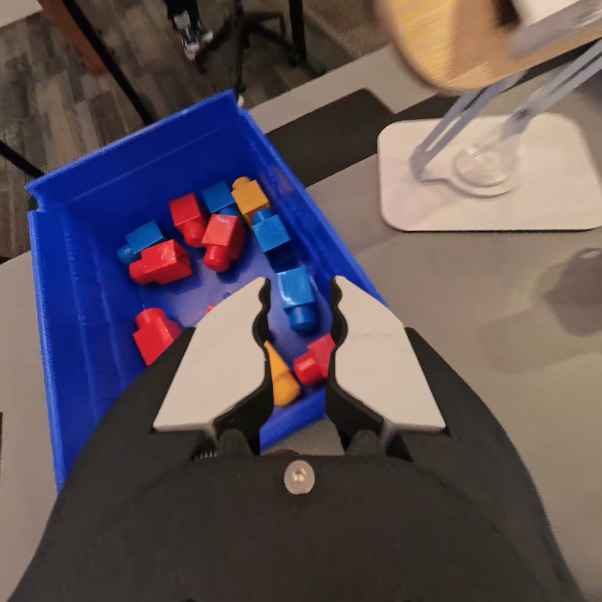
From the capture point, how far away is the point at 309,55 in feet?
5.264

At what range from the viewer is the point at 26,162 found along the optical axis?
3.743 ft

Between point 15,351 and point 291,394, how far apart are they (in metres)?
0.394

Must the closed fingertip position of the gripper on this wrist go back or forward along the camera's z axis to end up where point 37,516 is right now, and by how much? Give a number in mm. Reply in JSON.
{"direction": "forward", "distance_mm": 124}

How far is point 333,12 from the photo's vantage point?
1.741 meters

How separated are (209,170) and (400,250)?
23.4cm

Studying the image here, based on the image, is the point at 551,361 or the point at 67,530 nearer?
the point at 67,530

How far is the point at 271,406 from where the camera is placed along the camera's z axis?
0.075 m

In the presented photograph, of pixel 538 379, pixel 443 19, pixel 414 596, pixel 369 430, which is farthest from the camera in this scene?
pixel 538 379

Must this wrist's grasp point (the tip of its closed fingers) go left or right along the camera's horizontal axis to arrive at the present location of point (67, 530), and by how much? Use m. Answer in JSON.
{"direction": "left", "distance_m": 0.042}

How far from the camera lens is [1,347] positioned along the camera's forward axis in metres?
0.343

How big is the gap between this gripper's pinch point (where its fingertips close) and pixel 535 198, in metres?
0.304

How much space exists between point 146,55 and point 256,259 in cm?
254.1

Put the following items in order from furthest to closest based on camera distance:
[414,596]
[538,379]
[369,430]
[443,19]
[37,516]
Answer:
[37,516], [538,379], [443,19], [369,430], [414,596]

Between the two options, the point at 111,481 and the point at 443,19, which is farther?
the point at 443,19

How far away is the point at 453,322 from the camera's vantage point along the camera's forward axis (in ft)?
0.799

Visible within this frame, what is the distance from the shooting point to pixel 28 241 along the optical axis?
132.6 cm

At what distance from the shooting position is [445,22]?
120 mm

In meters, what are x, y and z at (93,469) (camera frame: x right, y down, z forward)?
(-0.044, 0.036, 0.054)

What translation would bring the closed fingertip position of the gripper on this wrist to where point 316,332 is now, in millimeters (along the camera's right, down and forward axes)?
(16, 42, 112)

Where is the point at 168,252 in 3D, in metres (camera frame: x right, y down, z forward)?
(-0.142, -0.052, 0.271)

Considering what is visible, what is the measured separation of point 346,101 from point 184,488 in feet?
1.527

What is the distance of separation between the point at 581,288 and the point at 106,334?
1.437 feet

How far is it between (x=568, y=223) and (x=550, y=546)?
34.0cm

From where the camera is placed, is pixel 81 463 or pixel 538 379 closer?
pixel 81 463

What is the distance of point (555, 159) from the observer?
28.8cm

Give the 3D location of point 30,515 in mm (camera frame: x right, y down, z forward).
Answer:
(-287, 228, 268)
